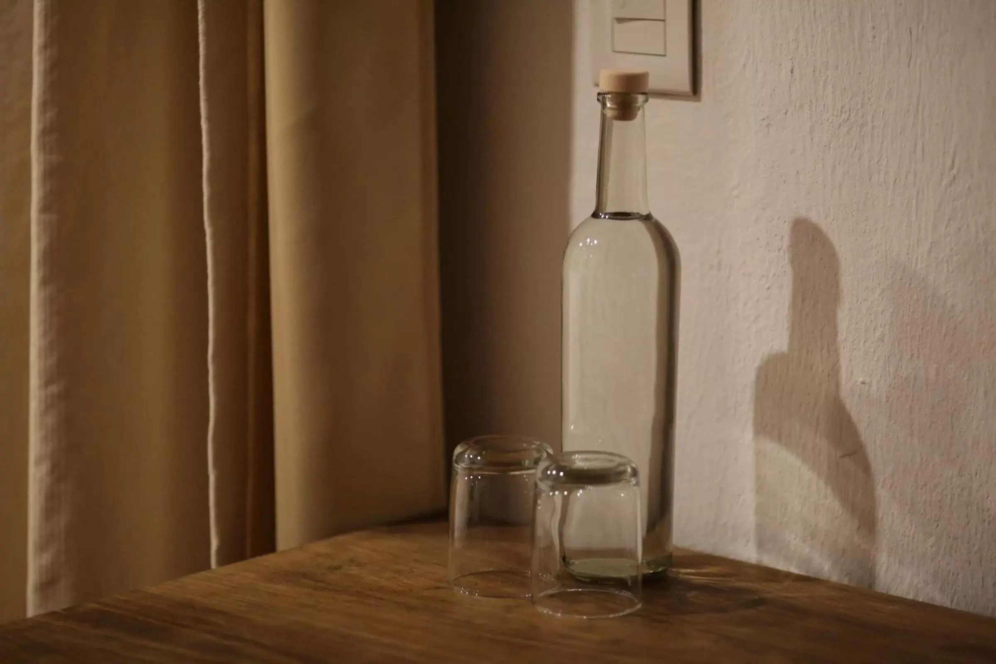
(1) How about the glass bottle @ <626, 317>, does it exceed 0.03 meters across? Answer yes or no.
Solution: yes
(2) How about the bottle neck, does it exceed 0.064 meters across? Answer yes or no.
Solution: no
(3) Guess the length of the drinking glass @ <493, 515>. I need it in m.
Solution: approx. 0.101 meters
